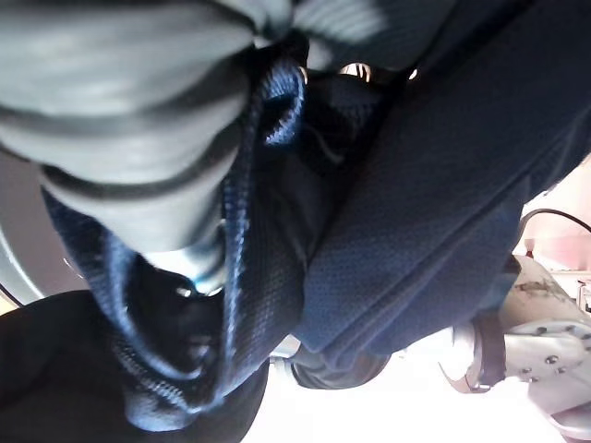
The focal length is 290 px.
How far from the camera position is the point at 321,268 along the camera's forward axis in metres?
0.073

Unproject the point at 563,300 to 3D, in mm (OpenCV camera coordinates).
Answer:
(166, 38, 171)

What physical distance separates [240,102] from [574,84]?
0.085m

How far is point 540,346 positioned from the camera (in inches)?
6.61

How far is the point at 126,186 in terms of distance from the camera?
0.179ft

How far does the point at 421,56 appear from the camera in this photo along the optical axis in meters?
0.071

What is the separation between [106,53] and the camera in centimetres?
3.8

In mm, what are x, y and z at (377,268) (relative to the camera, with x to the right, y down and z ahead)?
(23, 8, 72)

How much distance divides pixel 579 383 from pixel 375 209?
0.710 feet

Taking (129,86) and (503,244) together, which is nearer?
(129,86)

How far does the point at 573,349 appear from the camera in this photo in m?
0.167

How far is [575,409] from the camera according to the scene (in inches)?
7.28

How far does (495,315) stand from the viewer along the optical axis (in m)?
0.153

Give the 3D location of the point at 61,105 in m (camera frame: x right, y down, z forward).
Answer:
(-0.033, -0.019, 0.043)

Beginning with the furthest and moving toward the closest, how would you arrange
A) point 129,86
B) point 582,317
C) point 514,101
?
1. point 582,317
2. point 514,101
3. point 129,86

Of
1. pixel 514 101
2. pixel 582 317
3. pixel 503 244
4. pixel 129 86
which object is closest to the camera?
pixel 129 86

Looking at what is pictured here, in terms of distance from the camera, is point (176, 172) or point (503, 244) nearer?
point (176, 172)

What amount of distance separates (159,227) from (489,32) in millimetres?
87

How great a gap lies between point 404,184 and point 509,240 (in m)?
0.048

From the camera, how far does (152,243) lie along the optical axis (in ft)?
0.214

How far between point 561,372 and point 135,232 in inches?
9.74

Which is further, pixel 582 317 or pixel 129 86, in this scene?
pixel 582 317
